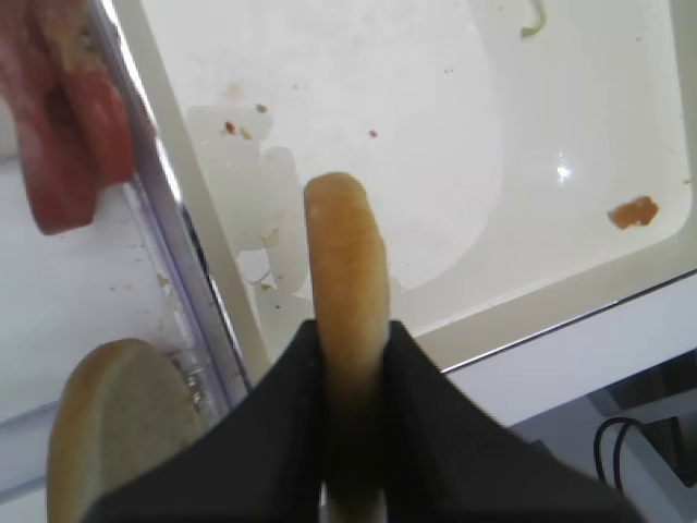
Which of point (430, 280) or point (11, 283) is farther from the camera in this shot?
point (430, 280)

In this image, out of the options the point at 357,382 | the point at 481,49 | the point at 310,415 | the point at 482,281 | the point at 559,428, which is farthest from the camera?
the point at 559,428

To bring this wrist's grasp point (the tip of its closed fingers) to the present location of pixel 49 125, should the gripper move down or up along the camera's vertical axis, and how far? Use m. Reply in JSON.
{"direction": "up", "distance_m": 0.062}

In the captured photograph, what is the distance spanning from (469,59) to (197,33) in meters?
0.117

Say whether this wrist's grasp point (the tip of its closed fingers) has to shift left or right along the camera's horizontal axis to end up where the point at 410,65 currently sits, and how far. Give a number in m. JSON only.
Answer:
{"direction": "right", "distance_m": 0.025}

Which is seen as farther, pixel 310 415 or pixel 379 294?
pixel 379 294

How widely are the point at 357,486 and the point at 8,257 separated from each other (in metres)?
0.182

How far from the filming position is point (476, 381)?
11.04 inches

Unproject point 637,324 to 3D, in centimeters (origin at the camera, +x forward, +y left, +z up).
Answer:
(29.6, -15.8, -4.8)

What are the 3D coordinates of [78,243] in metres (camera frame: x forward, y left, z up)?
(0.223, 0.112, -0.003)

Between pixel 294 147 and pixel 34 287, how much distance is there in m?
0.122

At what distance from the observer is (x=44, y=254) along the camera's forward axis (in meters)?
0.220

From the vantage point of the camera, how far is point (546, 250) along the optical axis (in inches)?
10.67

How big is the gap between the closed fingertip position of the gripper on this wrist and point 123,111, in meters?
0.106

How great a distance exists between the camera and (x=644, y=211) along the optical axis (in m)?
0.275

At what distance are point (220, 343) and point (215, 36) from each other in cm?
13.2

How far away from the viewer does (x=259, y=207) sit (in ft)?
0.768

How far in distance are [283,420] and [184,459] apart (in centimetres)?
1.5

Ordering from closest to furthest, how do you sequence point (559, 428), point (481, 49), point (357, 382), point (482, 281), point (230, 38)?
1. point (357, 382)
2. point (230, 38)
3. point (481, 49)
4. point (482, 281)
5. point (559, 428)

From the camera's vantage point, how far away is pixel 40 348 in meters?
0.227

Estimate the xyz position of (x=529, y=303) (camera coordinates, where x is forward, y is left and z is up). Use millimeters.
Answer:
(268, -90, -34)

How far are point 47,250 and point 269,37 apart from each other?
0.126m

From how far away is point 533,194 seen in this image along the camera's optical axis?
0.860ft

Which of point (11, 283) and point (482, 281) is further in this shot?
point (482, 281)

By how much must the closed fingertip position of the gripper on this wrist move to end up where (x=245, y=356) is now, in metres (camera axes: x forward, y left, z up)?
(0.113, 0.047, -0.025)

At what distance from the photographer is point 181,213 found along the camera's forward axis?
0.748 feet

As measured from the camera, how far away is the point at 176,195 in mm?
212
